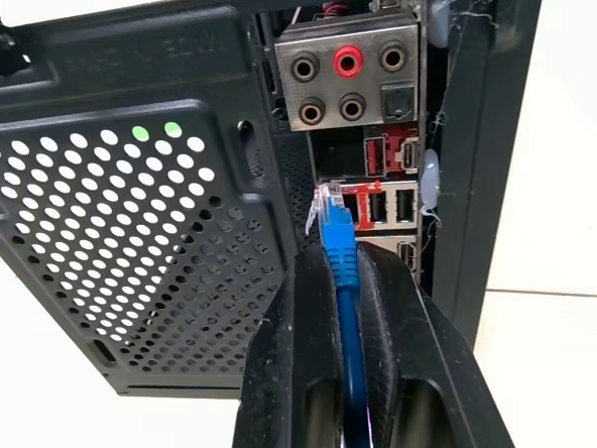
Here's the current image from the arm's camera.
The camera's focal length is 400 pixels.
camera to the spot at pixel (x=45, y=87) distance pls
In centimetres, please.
11.0cm
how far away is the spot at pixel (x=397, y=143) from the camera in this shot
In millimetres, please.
115mm
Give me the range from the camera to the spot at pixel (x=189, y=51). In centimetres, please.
10.1cm
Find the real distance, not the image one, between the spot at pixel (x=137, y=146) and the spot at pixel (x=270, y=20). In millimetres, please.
54mm
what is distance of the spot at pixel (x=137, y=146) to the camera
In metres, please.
0.120m
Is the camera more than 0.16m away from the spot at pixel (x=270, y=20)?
Nope
